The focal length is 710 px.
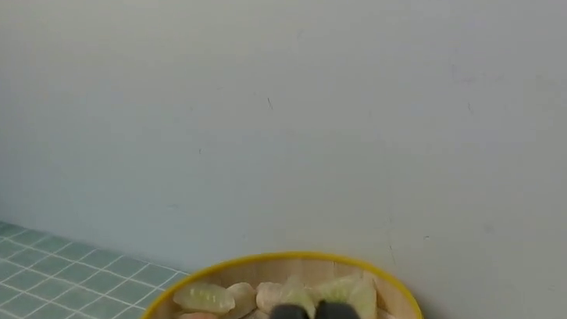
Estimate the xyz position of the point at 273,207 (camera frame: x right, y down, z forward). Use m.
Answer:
(-0.011, 0.054, 0.785)

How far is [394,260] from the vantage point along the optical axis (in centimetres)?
72.0

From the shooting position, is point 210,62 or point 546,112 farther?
point 210,62

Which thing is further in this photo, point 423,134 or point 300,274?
point 300,274

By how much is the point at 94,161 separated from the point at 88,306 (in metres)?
0.19

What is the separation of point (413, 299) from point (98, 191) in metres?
0.48

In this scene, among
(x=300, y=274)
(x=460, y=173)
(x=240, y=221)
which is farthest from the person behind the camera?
(x=240, y=221)

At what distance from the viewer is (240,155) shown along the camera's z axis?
787mm

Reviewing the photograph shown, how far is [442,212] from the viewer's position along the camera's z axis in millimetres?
672

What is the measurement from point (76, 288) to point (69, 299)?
0.084ft

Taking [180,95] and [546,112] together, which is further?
[180,95]

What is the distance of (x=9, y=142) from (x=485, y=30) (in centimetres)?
70.5

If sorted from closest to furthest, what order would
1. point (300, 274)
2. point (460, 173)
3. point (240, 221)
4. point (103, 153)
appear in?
point (460, 173), point (300, 274), point (240, 221), point (103, 153)

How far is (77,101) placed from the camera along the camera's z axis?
90.5 centimetres

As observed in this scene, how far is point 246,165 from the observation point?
78.7cm

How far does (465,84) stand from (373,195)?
0.495 feet

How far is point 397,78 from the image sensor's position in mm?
651

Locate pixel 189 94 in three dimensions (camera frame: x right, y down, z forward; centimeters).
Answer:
(-10.6, -7.3, 79.9)

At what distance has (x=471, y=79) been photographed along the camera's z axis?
61.3 centimetres

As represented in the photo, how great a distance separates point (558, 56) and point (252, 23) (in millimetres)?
298

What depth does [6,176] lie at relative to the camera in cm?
104.9

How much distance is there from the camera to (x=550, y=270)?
0.63 meters

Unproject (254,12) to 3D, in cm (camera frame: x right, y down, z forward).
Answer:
(-2.9, -14.8, 71.4)
